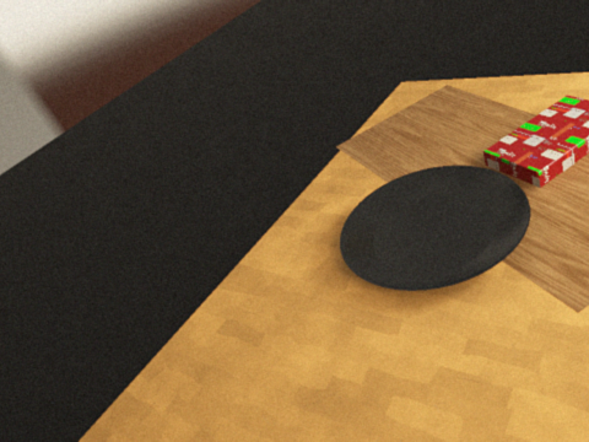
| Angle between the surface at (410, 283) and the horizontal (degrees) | 24° |
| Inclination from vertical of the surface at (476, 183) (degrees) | 68° |
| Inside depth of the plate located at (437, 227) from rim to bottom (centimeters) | 1.9 centimetres |
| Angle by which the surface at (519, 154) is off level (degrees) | 0° |
